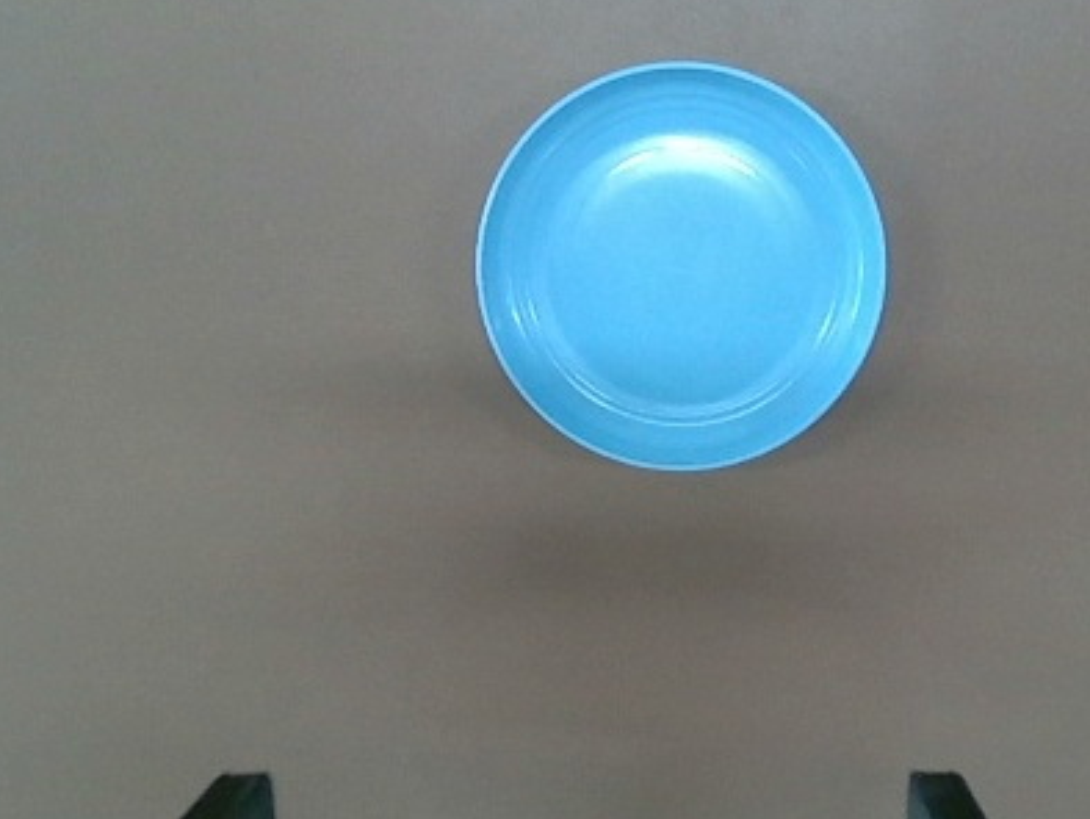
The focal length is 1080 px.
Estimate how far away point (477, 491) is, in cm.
57.0
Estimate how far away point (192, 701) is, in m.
0.603
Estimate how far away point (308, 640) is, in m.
0.592
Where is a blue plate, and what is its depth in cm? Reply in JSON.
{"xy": [681, 255], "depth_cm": 53.4}
